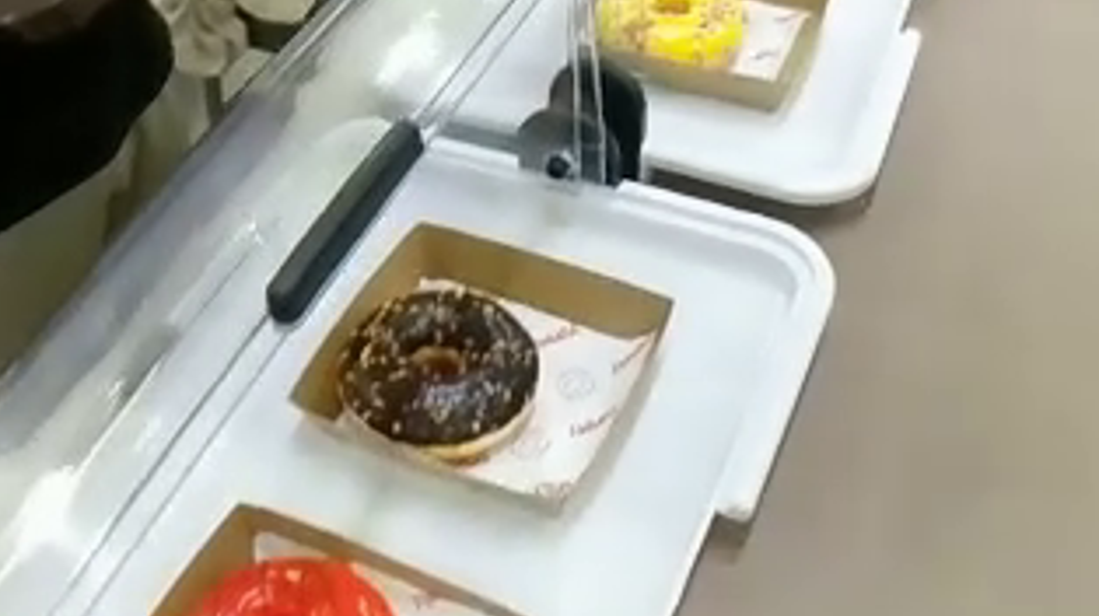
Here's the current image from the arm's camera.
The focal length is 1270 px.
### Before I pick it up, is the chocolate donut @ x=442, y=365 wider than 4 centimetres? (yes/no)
yes

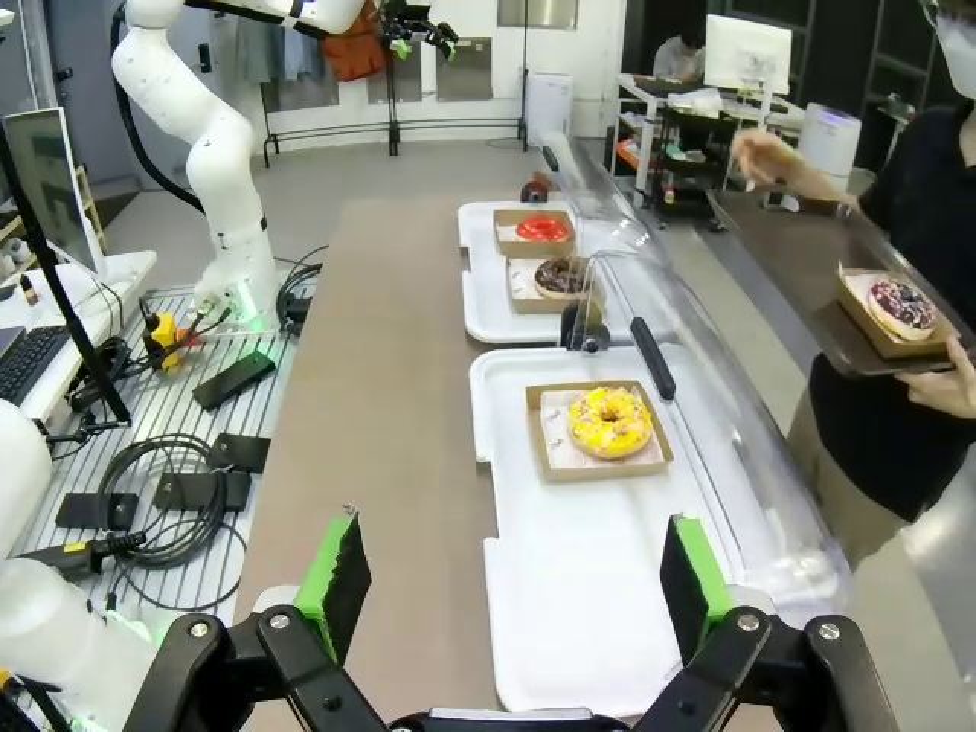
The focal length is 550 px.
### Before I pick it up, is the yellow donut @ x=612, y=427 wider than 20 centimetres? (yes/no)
no

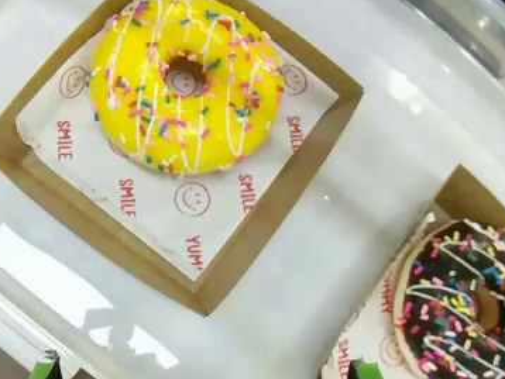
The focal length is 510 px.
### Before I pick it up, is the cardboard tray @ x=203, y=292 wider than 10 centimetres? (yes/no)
yes

